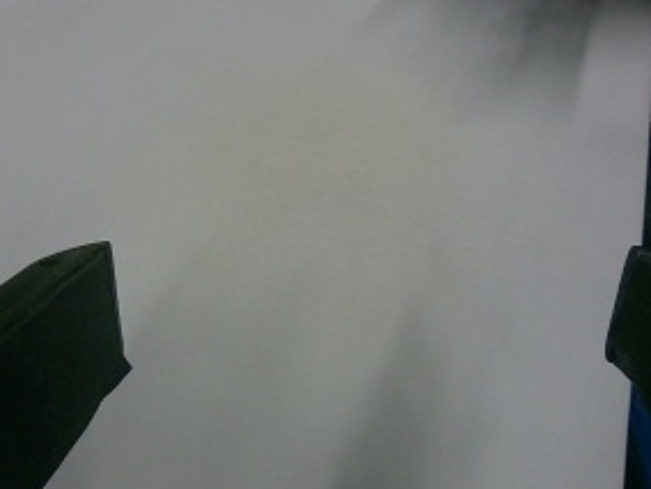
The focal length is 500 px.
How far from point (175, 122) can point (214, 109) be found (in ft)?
0.075

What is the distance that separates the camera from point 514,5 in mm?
341

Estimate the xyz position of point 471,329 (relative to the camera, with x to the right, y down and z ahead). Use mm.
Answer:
(59, 35, 204)

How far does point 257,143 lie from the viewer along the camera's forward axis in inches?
10.24

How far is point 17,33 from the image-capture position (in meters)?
0.309

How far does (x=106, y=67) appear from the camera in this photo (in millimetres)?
292

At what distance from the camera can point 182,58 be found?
29.9 centimetres

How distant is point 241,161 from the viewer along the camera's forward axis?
9.92 inches

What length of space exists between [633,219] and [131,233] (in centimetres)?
23.6

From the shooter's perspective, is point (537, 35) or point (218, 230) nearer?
point (218, 230)

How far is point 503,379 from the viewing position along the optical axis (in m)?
0.192

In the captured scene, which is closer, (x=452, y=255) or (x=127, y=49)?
(x=452, y=255)

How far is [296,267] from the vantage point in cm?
21.8

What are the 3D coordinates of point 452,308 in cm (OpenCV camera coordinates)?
(5.3, 2.7, 20.9)

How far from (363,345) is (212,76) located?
0.606 feet

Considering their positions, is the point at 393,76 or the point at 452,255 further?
the point at 393,76

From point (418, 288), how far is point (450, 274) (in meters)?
0.016

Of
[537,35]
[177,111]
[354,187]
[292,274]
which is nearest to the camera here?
[292,274]

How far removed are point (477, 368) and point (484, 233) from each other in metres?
0.067

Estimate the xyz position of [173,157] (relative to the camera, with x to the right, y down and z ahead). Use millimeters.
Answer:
(-78, -45, 253)

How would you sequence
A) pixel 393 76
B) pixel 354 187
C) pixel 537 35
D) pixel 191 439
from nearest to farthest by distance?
pixel 191 439 < pixel 354 187 < pixel 393 76 < pixel 537 35

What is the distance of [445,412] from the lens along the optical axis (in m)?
0.185

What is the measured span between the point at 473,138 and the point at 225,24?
0.176 m
